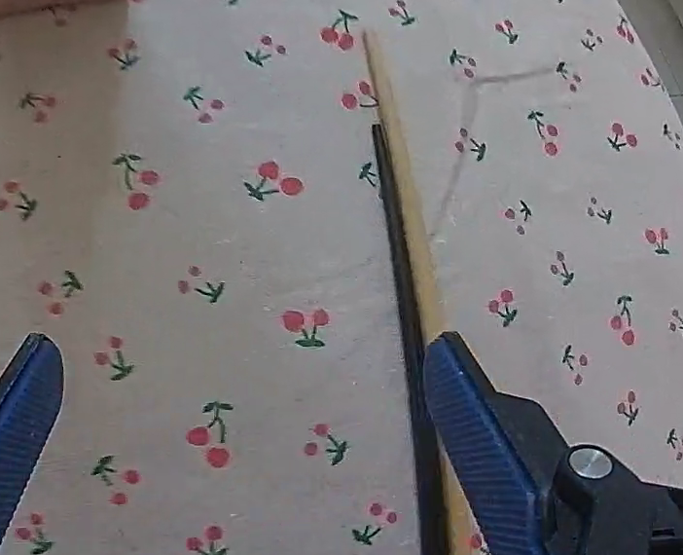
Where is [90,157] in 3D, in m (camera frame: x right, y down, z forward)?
(-0.075, -0.036, 0.168)

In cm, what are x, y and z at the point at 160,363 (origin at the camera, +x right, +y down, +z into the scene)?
(-5.0, 2.5, 16.1)

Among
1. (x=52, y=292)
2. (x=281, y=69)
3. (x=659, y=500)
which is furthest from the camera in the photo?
(x=281, y=69)

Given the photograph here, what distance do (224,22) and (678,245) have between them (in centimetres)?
20.3

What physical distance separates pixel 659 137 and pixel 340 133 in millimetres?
152

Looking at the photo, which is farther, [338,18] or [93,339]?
[338,18]

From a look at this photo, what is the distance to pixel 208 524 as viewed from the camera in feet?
0.51

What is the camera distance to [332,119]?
7.62 inches

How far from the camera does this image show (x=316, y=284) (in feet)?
0.59

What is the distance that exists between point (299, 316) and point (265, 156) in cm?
5.1

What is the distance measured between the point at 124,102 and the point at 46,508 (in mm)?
126

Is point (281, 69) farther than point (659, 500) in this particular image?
Yes

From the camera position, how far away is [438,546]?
0.552ft

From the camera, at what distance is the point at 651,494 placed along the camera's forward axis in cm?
7.5

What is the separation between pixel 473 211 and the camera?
0.20 m

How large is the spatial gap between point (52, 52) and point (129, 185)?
2.21 inches

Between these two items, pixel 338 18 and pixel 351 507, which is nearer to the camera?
pixel 351 507

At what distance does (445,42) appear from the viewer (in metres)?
0.21

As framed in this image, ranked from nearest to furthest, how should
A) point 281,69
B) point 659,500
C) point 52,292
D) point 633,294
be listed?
point 659,500 → point 52,292 → point 281,69 → point 633,294

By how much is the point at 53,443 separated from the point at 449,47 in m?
0.19

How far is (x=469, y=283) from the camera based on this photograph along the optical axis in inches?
7.65

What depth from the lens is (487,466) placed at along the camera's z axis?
90 mm

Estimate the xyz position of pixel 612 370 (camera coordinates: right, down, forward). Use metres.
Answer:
(0.100, 0.036, 0.204)
